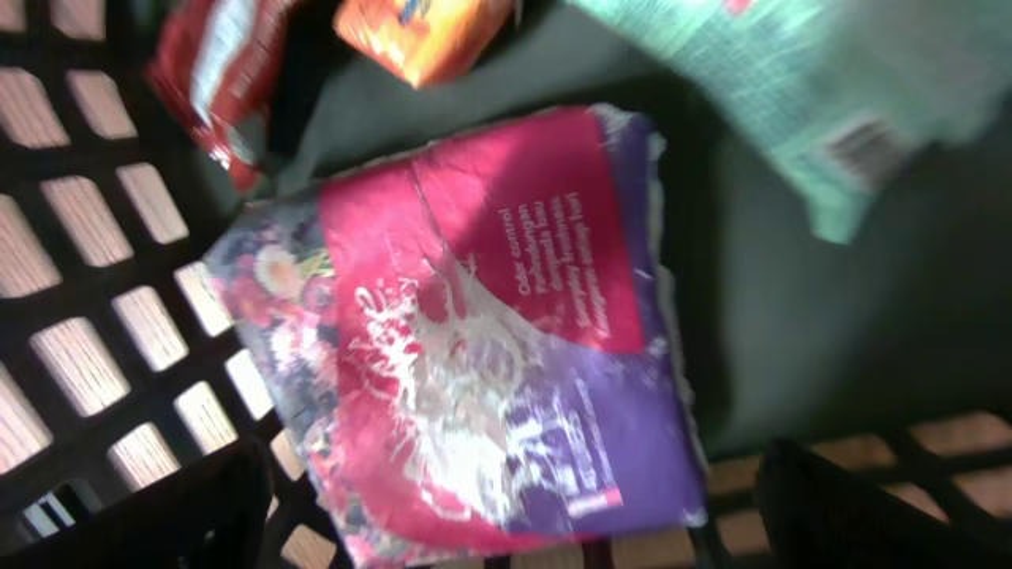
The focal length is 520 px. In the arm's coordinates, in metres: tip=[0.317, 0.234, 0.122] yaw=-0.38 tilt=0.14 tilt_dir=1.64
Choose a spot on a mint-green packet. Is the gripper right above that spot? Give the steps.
Mint-green packet: at (848, 79)
Where the gripper would land: (518, 344)
Offset right in the picture ≈ 0.085 m
Offset up in the picture ≈ 0.071 m
Picture right, in the arm's axes = (cos(yaw), sin(yaw)) = (cos(-0.38), sin(-0.38)) = (0.929, -0.371)
Picture up, in the arm's axes = (-sin(yaw), cos(yaw)) = (0.371, 0.929)
Move = offset right · picture right + offset up · picture up = 0.085 · (0.929, -0.371) + 0.071 · (0.371, 0.929) = (0.105, 0.034) m
New position = tip + move = (0.317, 0.234) + (0.105, 0.034) = (0.422, 0.268) m
Distance to move = √(0.105² + 0.034²) = 0.110 m
Lined up (within 0.02 m)? 0.110 ≥ 0.02, so no
